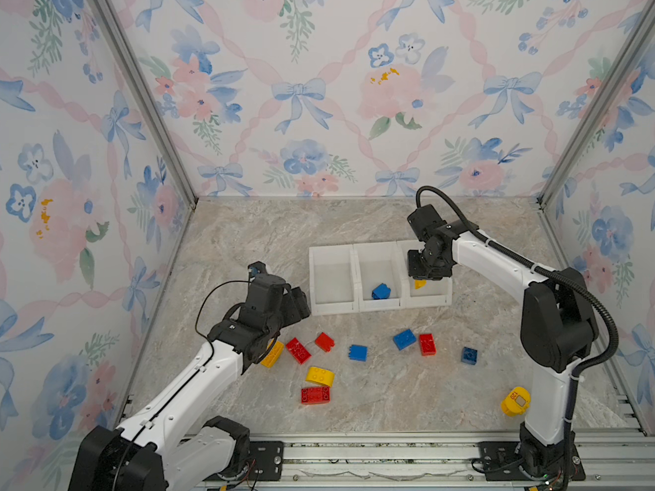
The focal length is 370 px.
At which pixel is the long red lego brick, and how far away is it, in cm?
(299, 351), 88.9 cm
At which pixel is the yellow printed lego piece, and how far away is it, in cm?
(516, 403), 80.1 cm
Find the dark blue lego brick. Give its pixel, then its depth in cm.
(469, 356), 88.2 cm
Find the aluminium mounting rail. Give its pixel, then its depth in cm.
(318, 477), 74.1 cm
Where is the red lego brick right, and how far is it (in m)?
(426, 340), 0.911 m
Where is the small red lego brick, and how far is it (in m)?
(322, 340), 0.917 m
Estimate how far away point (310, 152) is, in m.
1.129
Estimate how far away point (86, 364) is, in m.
0.765
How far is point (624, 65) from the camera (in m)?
0.889
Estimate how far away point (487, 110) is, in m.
1.023
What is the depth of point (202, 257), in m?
1.089
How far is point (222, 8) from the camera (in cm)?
83.4
